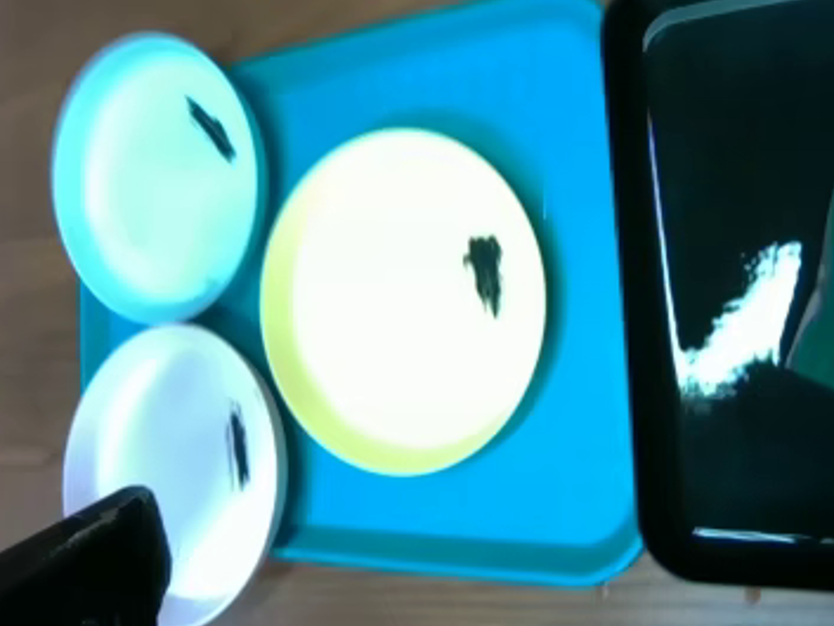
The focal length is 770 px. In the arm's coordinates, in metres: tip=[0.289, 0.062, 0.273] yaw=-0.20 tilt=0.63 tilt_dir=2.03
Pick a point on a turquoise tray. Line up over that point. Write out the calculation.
Turquoise tray: pixel (478, 69)
Spot straight below the gripper: (779, 360)
Gap right in the picture ≈ -0.160 m
Gap up in the picture ≈ 0.154 m
Picture right, in the arm's axes = (cos(yaw), sin(yaw)) = (cos(-0.20), sin(-0.20)) = (0.980, -0.199)
Picture up, in the arm's axes = (-sin(yaw), cos(yaw)) = (0.199, 0.980)
Move = gap right × picture right + gap up × picture up = -0.160 × (0.980, -0.199) + 0.154 × (0.199, 0.980) = (-0.126, 0.183) m
Goal = tip + move = (0.289, 0.062) + (-0.126, 0.183) = (0.163, 0.245) m
Distance to move = √((-0.126)² + 0.183²) = 0.222 m
Lined up to begin with (within 0.02 m)? 0.222 ≥ 0.02, so no
